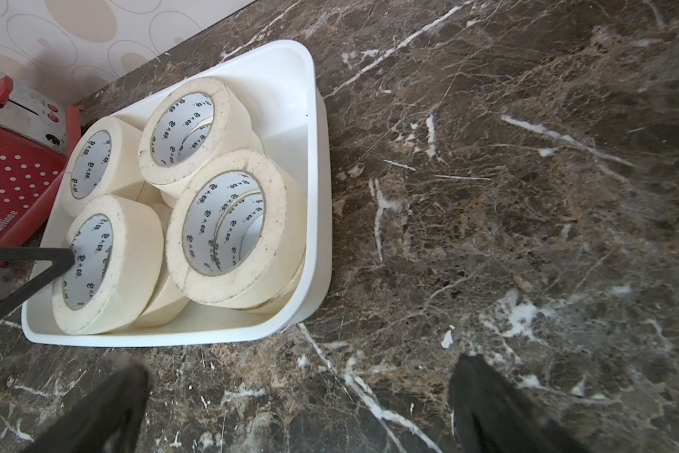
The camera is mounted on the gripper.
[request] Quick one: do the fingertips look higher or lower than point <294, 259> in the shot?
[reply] lower
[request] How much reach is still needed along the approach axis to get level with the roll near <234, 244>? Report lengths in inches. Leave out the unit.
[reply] 7.6
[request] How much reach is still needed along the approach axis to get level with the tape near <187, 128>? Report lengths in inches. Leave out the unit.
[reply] 11.4
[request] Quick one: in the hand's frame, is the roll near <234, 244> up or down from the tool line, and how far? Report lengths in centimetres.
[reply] 9.2 down
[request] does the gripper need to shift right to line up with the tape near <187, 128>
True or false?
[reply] false
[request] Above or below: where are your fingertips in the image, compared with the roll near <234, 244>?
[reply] below
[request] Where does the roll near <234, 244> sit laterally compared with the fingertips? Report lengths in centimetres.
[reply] 6.9 to the left
